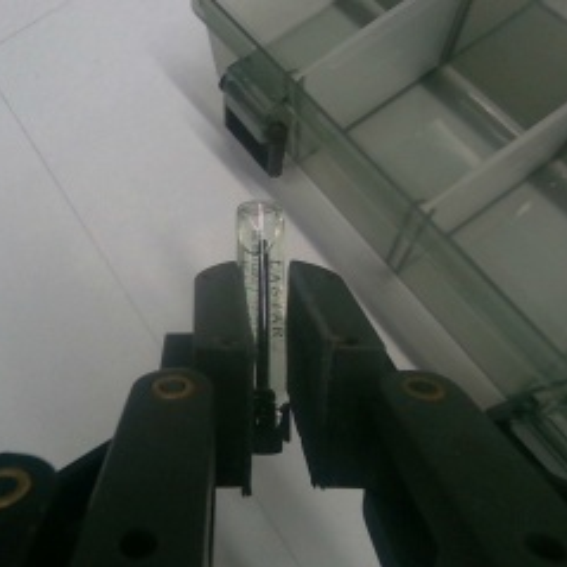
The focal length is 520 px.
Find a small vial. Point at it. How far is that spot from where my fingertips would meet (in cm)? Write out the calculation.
Where the fingertips would meet: pixel (255, 314), depth: about 11.2 cm
Small vial: pixel (259, 214), depth: about 9.2 cm
Forward = object depth - fingertip depth = 9.2 - 11.2 = -2.0 cm
Right of the fingertips: about -0.1 cm
Down from the fingertips: about -1.9 cm
Straight-line distance = sqrt(forward^2 + right^2 + down^2) = sqrt((-2.0)^2 + (-0.1)^2 + (-1.9)^2) = 2.8 cm
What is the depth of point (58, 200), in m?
0.181
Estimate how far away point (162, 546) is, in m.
0.046
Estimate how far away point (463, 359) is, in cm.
14.5
